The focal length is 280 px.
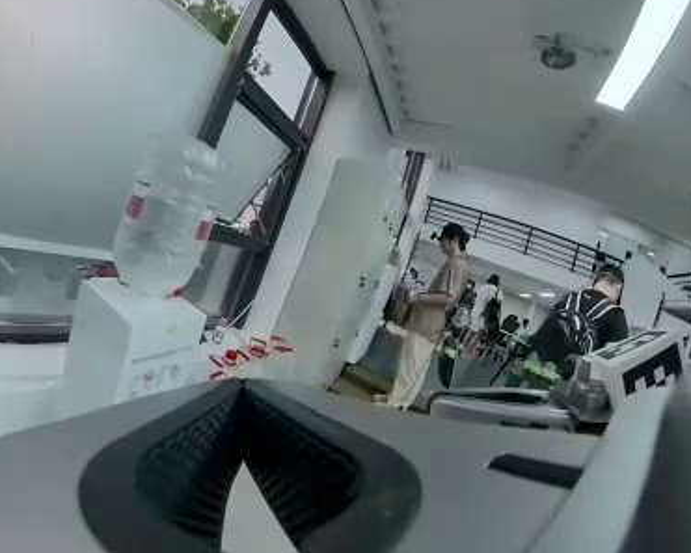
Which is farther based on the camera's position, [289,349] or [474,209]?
[474,209]

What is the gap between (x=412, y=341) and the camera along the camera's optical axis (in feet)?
7.482

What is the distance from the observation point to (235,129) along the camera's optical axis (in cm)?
143.4

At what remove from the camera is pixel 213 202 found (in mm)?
676

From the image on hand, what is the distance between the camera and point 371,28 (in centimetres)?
163.9

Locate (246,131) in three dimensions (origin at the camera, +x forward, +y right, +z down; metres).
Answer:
(1.521, -0.569, -0.908)

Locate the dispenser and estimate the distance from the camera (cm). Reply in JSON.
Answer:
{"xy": [129, 345], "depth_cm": 52.5}

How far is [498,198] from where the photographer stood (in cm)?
693.3

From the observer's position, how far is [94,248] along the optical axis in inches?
33.87

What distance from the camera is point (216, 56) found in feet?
3.489

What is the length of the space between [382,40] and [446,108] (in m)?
1.089

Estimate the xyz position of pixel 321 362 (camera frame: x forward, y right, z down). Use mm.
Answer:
(1878, -143, 570)

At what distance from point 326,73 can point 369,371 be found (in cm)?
282.9

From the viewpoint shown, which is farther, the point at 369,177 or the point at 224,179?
the point at 369,177

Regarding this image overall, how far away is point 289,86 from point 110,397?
2.168 m

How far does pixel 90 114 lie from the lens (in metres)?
0.639

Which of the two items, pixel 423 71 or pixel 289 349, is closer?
pixel 289 349

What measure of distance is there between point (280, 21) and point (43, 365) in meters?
2.351
